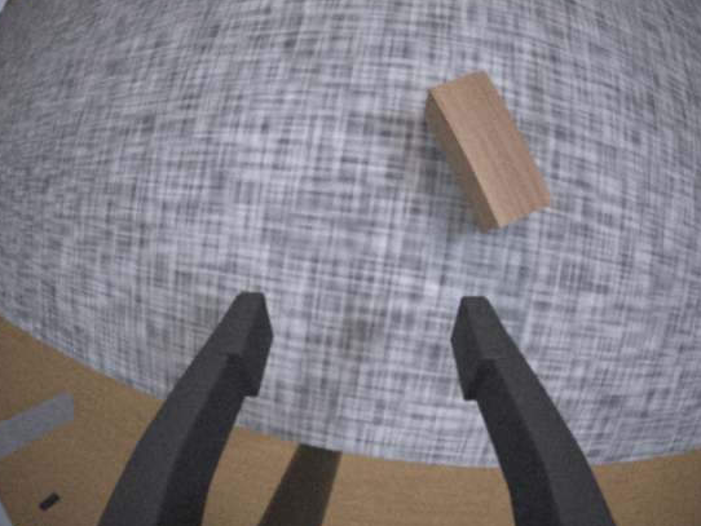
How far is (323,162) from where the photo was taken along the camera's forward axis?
0.656 ft

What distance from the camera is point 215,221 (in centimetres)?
21.1

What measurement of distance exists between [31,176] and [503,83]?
460 mm

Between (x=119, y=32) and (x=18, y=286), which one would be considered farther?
(x=18, y=286)

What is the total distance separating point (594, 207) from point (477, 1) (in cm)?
17.0

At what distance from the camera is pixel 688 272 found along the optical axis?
0.166 meters

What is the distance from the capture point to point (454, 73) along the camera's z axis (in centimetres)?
18.6

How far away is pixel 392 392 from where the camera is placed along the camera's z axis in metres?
0.200

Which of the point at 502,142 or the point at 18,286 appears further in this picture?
the point at 18,286

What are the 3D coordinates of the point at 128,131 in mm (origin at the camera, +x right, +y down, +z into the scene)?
(-184, -110, 220)

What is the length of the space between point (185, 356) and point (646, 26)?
478mm

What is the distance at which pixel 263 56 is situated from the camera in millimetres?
202

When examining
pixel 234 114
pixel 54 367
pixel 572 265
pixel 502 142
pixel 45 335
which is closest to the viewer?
pixel 502 142

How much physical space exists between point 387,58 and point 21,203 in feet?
1.348

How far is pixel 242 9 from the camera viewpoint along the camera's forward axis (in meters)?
0.203

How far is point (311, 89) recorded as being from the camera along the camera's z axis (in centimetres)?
19.9

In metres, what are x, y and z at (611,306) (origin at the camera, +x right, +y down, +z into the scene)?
(0.178, 0.029, 0.178)
